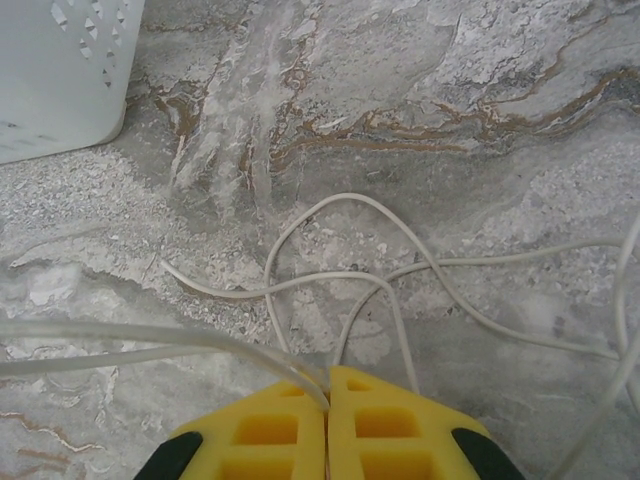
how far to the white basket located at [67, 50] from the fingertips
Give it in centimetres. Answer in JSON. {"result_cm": 13.4}
